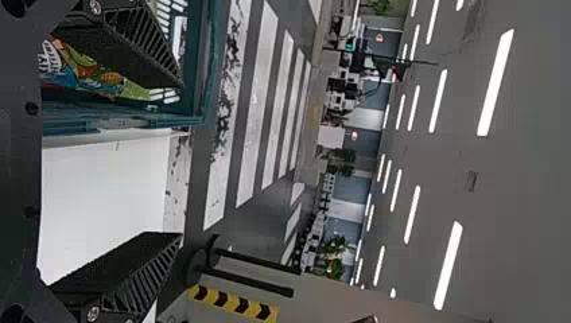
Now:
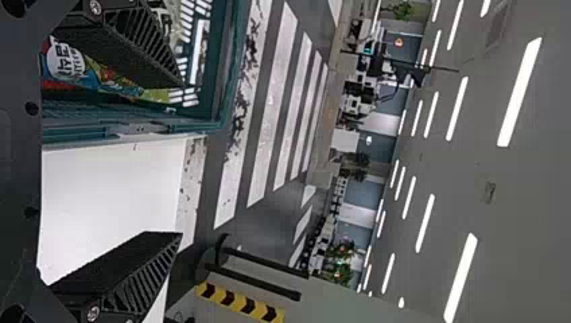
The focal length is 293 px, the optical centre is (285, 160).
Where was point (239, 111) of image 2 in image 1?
[223, 111]
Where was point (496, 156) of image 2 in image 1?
[476, 146]
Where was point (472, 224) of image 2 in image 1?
[456, 213]
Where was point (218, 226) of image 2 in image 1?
[208, 228]
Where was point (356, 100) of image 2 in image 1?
[340, 96]
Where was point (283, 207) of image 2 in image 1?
[272, 206]
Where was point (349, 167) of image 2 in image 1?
[336, 163]
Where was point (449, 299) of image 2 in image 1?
[437, 287]
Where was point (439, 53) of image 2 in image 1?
[419, 47]
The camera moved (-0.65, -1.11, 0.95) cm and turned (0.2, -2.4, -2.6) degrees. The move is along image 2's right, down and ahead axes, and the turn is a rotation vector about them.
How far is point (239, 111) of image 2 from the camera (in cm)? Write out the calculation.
Match in image 1: (223, 111)
Lens distortion: small
Without the rotation = (223, 111) rotated by (-0.2, 2.4, 2.6) degrees = (238, 110)
Disparity in x = 238 - 239 = -1 px, too small to triangulate
Estimated depth ≈ 254.2 cm
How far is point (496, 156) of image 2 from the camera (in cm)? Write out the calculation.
Match in image 1: (476, 146)
Lens distortion: small
Without the rotation = (476, 146) rotated by (-0.2, 2.4, 2.6) degrees = (494, 156)
Disparity in x = 494 - 496 = -2 px, too small to triangulate
Estimated depth ≈ 359.4 cm
